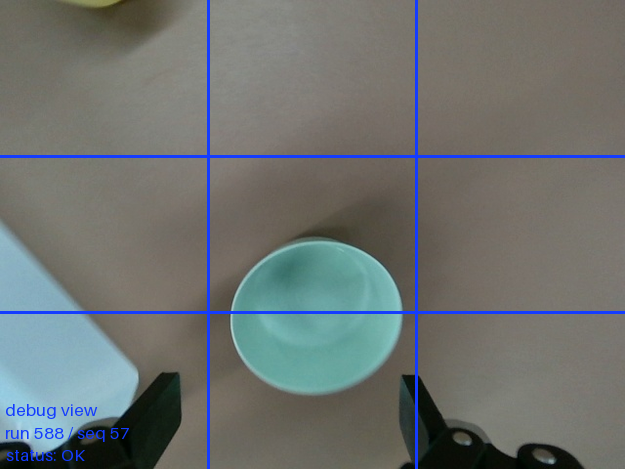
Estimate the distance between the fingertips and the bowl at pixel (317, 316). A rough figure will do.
6 inches

